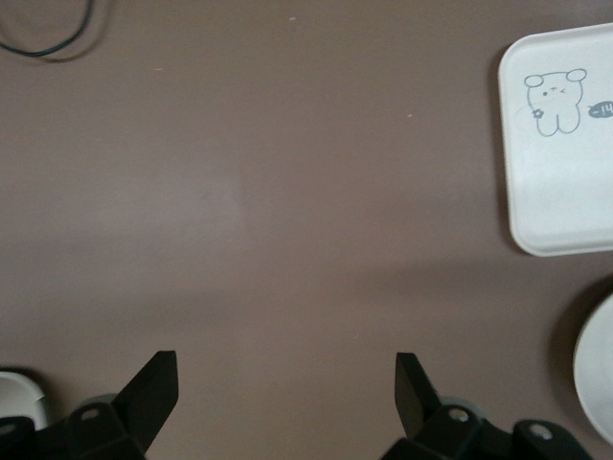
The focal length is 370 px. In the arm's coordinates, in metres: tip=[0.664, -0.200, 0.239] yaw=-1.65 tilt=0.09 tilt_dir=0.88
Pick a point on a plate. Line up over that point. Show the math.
Plate: at (554, 74)
Where the gripper would land: (316, 282)
Offset right in the picture ≈ 0.246 m
Offset up in the picture ≈ 0.210 m
Picture right, in the arm's axes = (cos(yaw), sin(yaw)) = (cos(-1.65), sin(-1.65)) = (-0.079, -0.997)
Picture up, in the arm's axes = (-sin(yaw), cos(yaw)) = (0.997, -0.079)
Move = offset right · picture right + offset up · picture up = 0.246 · (-0.079, -0.997) + 0.210 · (0.997, -0.079) = (0.190, -0.262) m
New position = tip + move = (0.664, -0.200) + (0.190, -0.262) = (0.854, -0.462) m
Distance to move = √(0.190² + (-0.262)²) = 0.324 m
Lined up before moving (within 0.02 m)? 0.324 ≥ 0.02, so no
